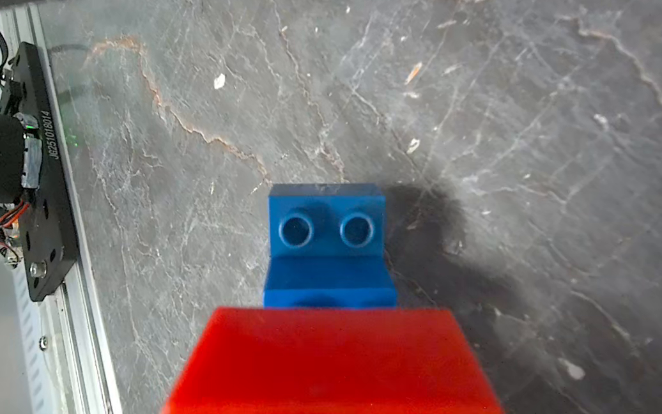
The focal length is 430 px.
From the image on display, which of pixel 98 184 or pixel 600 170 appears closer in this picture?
pixel 600 170

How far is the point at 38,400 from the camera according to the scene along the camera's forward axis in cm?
30.9

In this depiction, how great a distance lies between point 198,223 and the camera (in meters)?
0.202

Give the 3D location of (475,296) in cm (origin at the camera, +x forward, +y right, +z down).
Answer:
(11.8, 4.0, 2.3)

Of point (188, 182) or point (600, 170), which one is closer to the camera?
point (600, 170)

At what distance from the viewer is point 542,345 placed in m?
0.107

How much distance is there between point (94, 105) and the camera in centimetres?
28.2

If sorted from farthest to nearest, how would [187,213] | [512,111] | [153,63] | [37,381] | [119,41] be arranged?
[37,381] > [119,41] > [153,63] > [187,213] > [512,111]

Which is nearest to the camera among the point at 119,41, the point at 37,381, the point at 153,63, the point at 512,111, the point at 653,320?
the point at 653,320

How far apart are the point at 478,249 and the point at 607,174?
34mm

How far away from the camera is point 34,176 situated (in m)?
0.306

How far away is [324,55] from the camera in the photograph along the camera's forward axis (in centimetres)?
16.1

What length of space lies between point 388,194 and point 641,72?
0.227 ft

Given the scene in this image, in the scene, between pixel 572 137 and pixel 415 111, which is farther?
pixel 415 111

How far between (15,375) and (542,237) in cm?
41.0

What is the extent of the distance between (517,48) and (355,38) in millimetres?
56

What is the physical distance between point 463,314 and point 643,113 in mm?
61

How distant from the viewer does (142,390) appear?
221mm

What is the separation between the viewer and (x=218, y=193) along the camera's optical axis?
0.194 m

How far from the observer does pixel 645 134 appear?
9.9 centimetres

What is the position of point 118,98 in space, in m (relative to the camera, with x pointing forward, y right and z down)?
(0.263, -0.129, -0.060)

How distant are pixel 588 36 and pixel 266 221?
4.66 inches

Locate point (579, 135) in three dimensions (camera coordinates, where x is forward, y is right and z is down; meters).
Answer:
(0.107, 0.060, -0.016)
